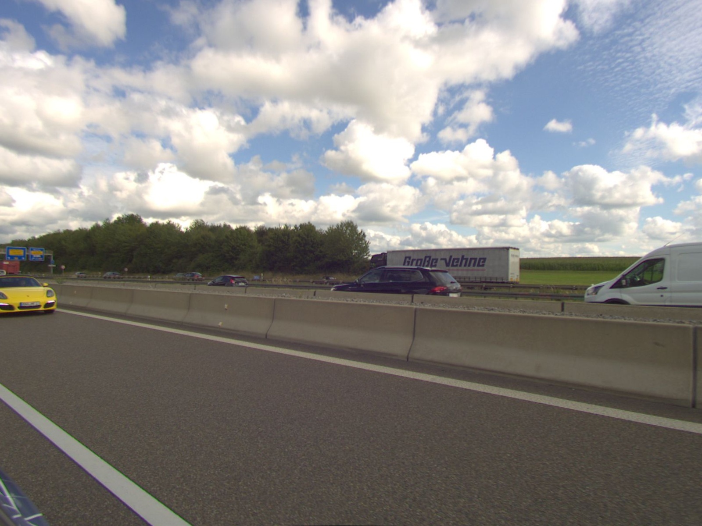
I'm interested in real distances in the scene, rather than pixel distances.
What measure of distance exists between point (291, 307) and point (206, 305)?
3175 millimetres

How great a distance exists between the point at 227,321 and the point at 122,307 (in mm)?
5945

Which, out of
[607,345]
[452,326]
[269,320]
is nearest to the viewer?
[607,345]

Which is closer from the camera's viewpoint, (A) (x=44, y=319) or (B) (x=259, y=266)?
(A) (x=44, y=319)

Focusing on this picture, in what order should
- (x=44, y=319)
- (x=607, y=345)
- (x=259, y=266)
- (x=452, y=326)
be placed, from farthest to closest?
(x=259, y=266) → (x=44, y=319) → (x=452, y=326) → (x=607, y=345)

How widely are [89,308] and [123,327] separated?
5671 millimetres

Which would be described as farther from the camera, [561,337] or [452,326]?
[452,326]

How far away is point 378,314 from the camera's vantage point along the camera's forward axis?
7.43 meters

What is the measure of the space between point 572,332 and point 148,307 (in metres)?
11.5

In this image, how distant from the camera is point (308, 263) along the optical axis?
68.6 metres

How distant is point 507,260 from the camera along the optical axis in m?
39.7

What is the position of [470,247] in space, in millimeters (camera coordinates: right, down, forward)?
(11375, -1416, 41843)

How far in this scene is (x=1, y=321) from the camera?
1243 centimetres

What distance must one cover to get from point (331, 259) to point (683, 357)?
6113 centimetres

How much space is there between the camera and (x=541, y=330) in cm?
572

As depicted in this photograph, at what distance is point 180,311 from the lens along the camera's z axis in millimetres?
11671

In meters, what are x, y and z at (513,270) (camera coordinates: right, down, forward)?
(14.53, 0.62, 39.29)

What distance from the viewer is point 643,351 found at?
4.99 m

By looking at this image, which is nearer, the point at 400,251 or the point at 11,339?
the point at 11,339

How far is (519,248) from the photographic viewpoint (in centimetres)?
3899

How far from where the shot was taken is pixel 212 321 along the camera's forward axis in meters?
10.5

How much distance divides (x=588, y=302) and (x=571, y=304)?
320mm

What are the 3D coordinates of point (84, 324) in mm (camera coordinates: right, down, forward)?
(-7213, 1610, 11775)
